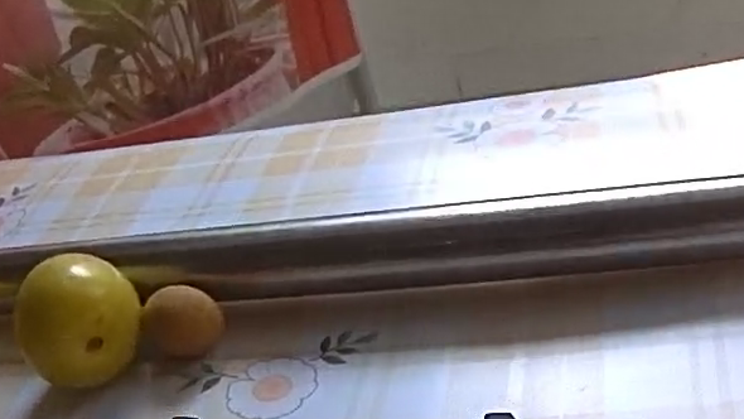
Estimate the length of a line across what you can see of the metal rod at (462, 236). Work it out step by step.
Real size ≈ 2.7 cm
Edge pixels: (459, 203), (467, 283)
Apparent size = √((467 − 459)² + (283 − 203)²) = 80 px
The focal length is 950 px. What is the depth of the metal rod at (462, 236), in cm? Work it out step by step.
Distance = focal length × real size ÷ apparent size = 950 × 2.7 ÷ 80 = 32.1 cm
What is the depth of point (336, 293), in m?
0.332
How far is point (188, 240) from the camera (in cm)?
34.6
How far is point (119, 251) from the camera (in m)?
0.354
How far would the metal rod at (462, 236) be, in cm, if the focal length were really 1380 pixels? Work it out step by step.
Distance = focal length × real size ÷ apparent size = 1380 × 2.7 ÷ 80 = 46.6 cm
